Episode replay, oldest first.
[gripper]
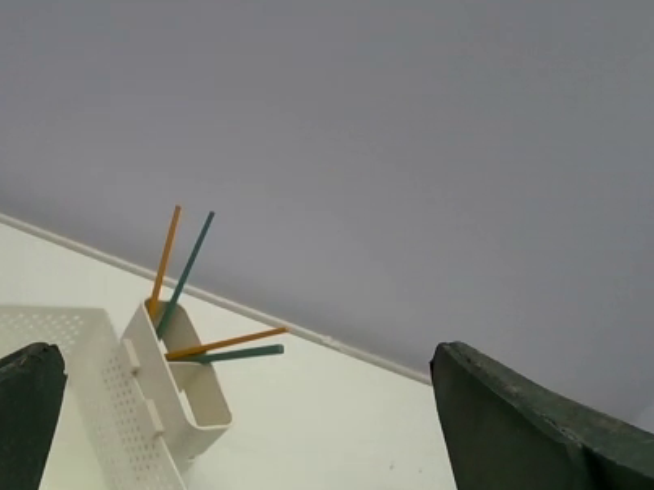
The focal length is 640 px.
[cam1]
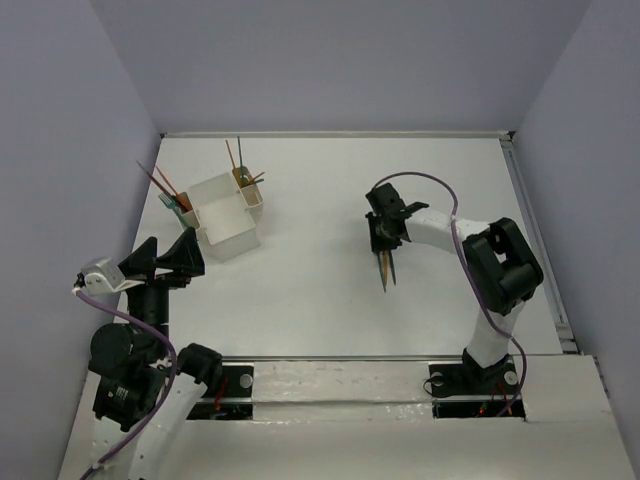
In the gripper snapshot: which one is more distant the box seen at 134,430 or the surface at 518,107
The surface at 518,107 is further.
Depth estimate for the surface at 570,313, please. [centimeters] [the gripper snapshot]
93.9 centimeters, roughly.
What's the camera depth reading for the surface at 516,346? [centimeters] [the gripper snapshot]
Looks like 96.2 centimeters.
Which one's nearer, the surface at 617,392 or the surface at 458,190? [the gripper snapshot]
Pretty sure it's the surface at 458,190.
